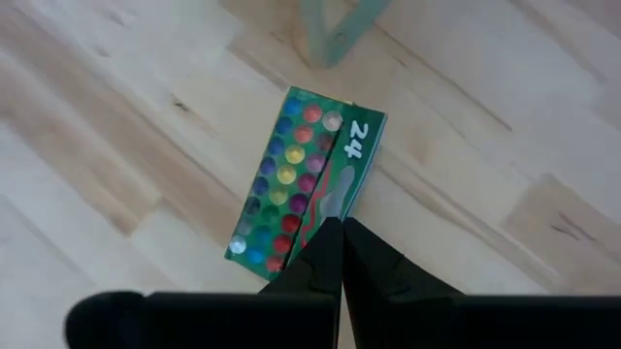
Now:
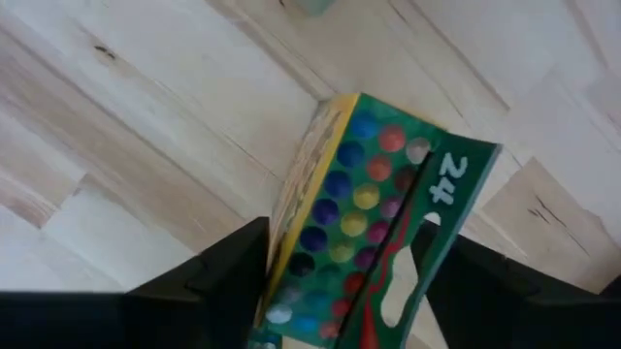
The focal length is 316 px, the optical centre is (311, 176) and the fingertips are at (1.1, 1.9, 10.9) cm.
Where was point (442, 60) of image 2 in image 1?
[442, 93]
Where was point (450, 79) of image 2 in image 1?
[450, 108]
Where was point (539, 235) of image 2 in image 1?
[568, 250]
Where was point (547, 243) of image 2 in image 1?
[580, 259]
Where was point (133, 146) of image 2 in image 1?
[195, 174]
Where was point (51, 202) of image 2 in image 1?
[136, 216]
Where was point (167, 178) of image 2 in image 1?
[219, 200]
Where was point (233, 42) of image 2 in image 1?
[269, 94]
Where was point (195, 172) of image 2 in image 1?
[240, 194]
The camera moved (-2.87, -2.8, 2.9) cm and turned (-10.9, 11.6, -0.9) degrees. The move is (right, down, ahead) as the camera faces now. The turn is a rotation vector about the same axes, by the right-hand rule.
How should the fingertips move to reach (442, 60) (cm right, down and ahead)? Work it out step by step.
Same point in image 1: (442, 93)
Lens distortion: small
Without the rotation = (442, 93) rotated by (10.9, -11.6, 0.9) degrees = (380, 34)
Parallax in x = 380 - 442 = -62 px
Pixels from centre = 380 - 311 = 69 px
Depth = (focal length * move right - pixels from centre * move ahead) / parallax = (316 * (-2.87) - 69 * 2.9) / (-62) = (-906.92 - 200.1) / (-62) = -1107.02 / (-62) = 17.9 cm
Right of the camera = (x - centre x) * depth / focal length = (442 - 311) * 17.9 / 316 = 7.4 cm
Down from the camera = (y - centre y) * depth / focal length = (60 - 176) * 17.9 / 316 = -6.6 cm
From the fingertips = (right, down, depth) - fingertips = (7.4, -6.6, 17.9) - (1.1, 1.9, 10.9) = (6.3, -8.5, 7.0) cm
If I closed now, would that point be between the fingertips? no
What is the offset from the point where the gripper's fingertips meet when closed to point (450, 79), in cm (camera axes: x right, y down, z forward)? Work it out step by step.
Same point in image 1: (450, 108)
Lens distortion: small
Without the rotation = (450, 108) rotated by (10.9, -11.6, 0.9) degrees = (386, 50)
Parallax in x = 386 - 450 = -64 px
Pixels from centre = 386 - 311 = 75 px
Depth = (focal length * move right - pixels from centre * move ahead) / parallax = (316 * (-2.87) - 75 * 2.9) / (-64) = (-906.92 - 217.5) / (-64) = -1124.42 / (-64) = 17.6 cm
Right of the camera = (x - centre x) * depth / focal length = (450 - 311) * 17.6 / 316 = 7.7 cm
Down from the camera = (y - centre y) * depth / focal length = (79 - 176) * 17.6 / 316 = -5.4 cm
From the fingertips = (right, down, depth) - fingertips = (7.7, -5.4, 17.6) - (1.1, 1.9, 10.9) = (6.6, -7.3, 6.7) cm
If I closed now, would that point be between the fingertips? no
